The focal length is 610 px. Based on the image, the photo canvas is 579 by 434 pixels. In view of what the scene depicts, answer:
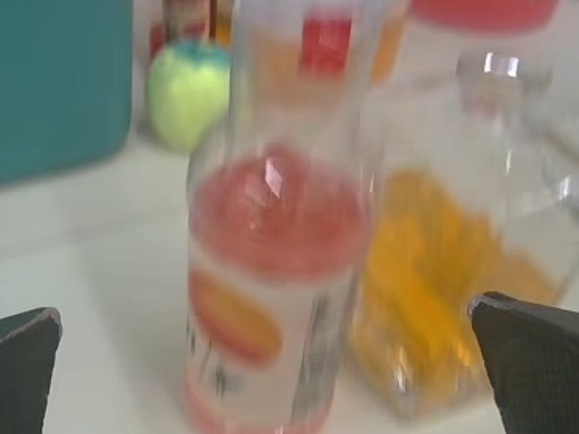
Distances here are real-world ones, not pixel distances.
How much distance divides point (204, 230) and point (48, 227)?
20.3 cm

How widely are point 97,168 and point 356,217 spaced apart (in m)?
0.268

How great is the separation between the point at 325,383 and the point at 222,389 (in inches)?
1.47

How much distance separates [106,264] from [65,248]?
2.8cm

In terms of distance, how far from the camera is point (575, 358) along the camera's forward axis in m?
0.078

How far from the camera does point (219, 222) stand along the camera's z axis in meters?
0.179

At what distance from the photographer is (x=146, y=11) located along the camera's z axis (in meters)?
0.437

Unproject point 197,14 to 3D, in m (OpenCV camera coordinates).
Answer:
(-0.063, -0.137, 0.422)

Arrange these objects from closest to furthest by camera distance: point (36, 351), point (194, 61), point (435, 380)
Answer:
point (36, 351)
point (435, 380)
point (194, 61)

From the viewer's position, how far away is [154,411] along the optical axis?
25.3 cm

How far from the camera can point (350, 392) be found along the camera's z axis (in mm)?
268

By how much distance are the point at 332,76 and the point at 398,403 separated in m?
0.150

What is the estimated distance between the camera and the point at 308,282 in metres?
0.180

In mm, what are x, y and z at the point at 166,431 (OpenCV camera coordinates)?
(-51, 90, 247)

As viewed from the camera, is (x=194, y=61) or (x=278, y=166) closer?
(x=278, y=166)

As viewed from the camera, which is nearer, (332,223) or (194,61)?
(332,223)

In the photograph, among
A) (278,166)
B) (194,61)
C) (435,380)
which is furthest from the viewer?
(194,61)

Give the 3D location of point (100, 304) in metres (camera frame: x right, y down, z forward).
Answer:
(-0.096, 0.044, 0.303)

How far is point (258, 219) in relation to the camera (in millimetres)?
175

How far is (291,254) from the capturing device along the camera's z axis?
0.175 meters

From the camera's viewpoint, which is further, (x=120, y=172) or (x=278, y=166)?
(x=120, y=172)

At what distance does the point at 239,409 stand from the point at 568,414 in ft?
0.516

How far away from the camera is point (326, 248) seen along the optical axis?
175 mm
